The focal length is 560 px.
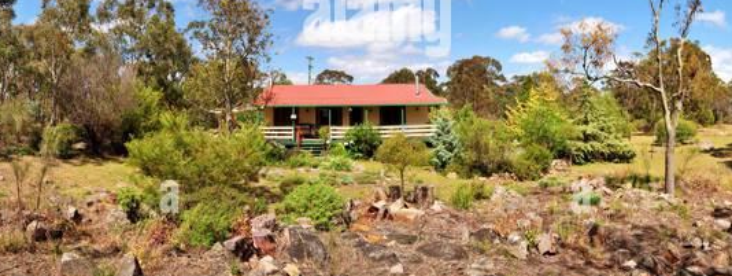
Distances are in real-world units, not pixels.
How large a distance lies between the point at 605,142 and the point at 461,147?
739 cm

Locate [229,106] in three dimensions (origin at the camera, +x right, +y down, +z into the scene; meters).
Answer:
(-6.25, -1.55, 25.90)

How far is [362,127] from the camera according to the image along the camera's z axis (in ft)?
76.6

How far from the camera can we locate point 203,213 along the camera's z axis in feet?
29.5

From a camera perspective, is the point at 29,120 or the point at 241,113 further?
the point at 241,113

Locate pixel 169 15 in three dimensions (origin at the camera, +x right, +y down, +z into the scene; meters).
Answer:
(-11.54, -7.28, 32.67)

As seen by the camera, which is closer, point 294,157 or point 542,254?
point 542,254

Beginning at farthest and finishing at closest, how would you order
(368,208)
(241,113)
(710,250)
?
(241,113)
(368,208)
(710,250)

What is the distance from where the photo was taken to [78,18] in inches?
1021

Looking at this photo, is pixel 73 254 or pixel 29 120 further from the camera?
pixel 29 120

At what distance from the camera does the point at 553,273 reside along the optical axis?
7539mm

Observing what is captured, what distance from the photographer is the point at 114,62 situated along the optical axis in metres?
23.1

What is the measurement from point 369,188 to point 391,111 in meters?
18.8

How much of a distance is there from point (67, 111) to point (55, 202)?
454 inches

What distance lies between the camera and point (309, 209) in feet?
32.4

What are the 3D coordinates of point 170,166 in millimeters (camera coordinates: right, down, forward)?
(-4165, 559, 12203)

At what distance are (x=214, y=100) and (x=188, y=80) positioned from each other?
2144 millimetres

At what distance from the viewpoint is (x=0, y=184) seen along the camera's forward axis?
13.6 m

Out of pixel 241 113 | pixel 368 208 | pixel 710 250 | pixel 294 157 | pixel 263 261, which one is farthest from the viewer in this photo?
pixel 241 113

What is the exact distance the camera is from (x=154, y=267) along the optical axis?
25.4ft

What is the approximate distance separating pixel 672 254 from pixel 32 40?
89.1ft

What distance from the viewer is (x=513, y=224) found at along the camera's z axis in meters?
10.3

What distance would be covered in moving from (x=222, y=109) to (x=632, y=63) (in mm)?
17866
